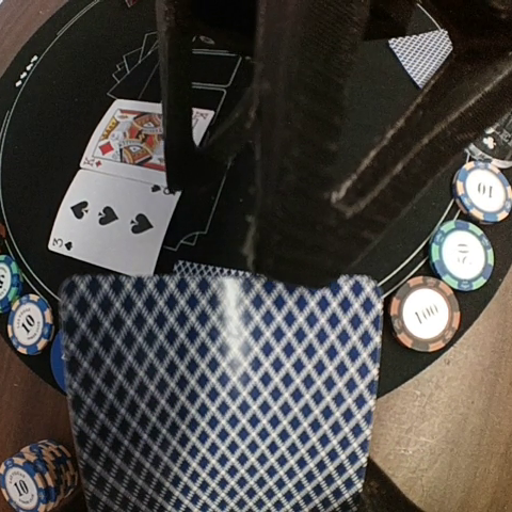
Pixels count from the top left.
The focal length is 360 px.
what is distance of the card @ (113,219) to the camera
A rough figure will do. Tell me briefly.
Somewhere near 22 cm.
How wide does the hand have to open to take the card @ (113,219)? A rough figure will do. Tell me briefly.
Best guess: 6 cm.
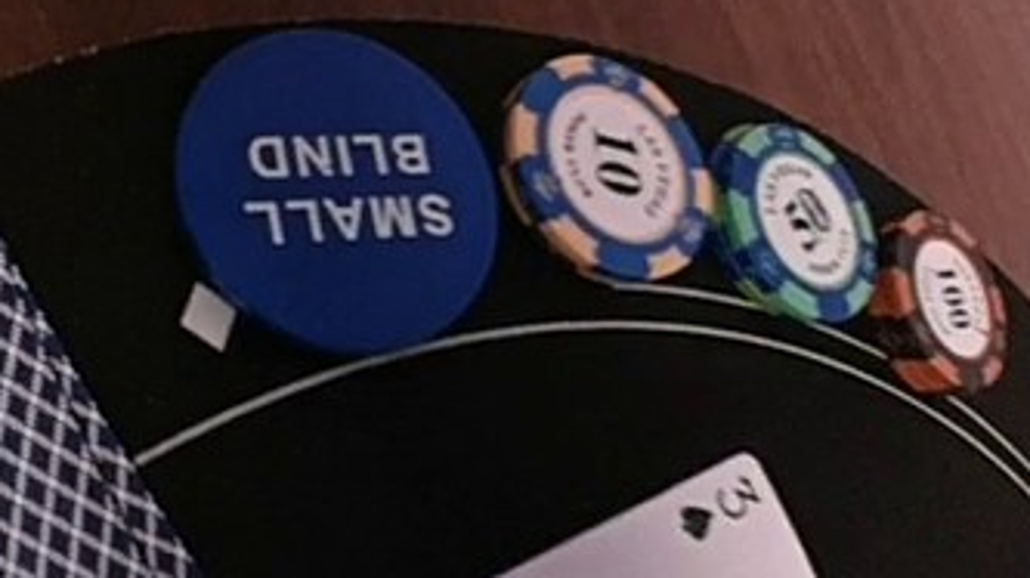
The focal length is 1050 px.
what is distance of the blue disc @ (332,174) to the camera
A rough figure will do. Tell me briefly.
Somewhere near 14 cm.
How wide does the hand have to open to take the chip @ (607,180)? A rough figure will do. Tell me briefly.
Best guess: 4 cm.
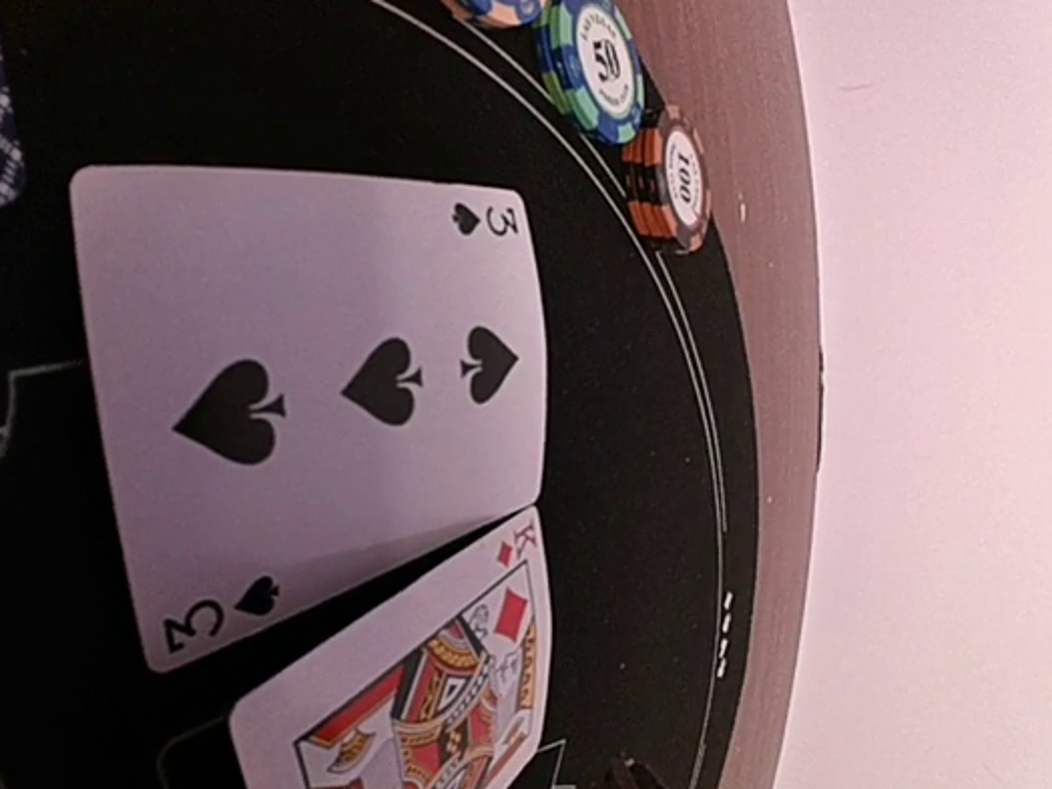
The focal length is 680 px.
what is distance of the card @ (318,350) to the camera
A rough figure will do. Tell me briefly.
Somewhere near 9 cm.
